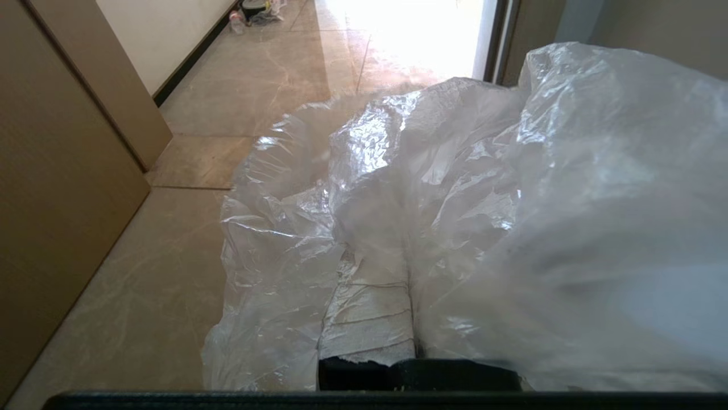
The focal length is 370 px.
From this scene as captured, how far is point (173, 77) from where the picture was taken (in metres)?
1.504

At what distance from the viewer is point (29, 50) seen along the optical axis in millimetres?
752

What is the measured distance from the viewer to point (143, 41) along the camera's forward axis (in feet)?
4.396

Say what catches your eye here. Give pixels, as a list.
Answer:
- clear crinkled trash bag (466, 188)

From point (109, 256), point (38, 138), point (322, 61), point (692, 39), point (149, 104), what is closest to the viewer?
point (692, 39)

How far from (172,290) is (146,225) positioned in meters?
0.254

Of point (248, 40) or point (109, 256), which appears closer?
point (109, 256)

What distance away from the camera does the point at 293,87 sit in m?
1.452

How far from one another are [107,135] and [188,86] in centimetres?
64.6

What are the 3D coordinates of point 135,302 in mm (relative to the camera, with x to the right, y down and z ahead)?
(-542, 228, 863)

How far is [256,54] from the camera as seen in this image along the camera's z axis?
166.0 cm

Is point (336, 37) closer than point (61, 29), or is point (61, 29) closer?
point (61, 29)

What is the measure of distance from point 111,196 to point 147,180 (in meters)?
0.189

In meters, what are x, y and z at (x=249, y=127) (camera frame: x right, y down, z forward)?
(-0.408, -0.278, 1.295)

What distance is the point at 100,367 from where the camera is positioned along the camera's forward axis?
767mm

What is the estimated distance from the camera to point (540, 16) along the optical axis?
641 mm

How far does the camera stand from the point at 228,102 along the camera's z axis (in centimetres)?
141.4

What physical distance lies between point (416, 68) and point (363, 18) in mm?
577
